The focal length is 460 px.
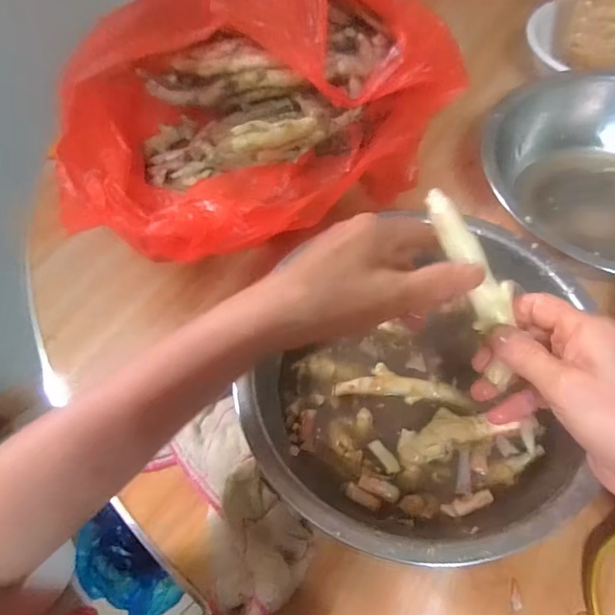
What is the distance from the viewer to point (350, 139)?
18.30 inches

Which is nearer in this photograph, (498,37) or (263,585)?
(263,585)

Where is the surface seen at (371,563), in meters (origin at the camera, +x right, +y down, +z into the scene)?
(0.049, 0.193, 0.344)

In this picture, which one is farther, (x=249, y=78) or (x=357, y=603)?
(x=249, y=78)

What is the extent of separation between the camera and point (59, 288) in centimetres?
48.9

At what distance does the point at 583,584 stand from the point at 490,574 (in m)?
0.066

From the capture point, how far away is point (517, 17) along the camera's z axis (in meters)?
0.679

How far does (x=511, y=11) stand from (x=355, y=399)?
26.11 inches

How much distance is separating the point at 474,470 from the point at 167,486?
0.816ft

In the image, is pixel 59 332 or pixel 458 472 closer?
pixel 458 472

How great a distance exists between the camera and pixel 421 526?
0.322 meters

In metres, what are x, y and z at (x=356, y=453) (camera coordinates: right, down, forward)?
(0.039, 0.114, 0.358)

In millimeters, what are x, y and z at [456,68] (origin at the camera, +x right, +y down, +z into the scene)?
(156, -248, 474)

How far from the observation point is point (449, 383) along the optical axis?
37.5 centimetres

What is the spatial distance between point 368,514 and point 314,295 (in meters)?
0.178

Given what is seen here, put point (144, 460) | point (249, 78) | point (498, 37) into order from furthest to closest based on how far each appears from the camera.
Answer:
point (498, 37) > point (249, 78) > point (144, 460)

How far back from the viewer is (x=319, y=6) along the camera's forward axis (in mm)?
432

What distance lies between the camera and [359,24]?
0.556 m

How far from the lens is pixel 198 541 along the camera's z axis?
373 mm

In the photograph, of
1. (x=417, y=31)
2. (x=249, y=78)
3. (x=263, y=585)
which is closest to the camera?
(x=263, y=585)

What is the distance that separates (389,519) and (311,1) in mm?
445

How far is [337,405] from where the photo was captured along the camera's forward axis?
14.95 inches

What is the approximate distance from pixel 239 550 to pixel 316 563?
5.8 cm
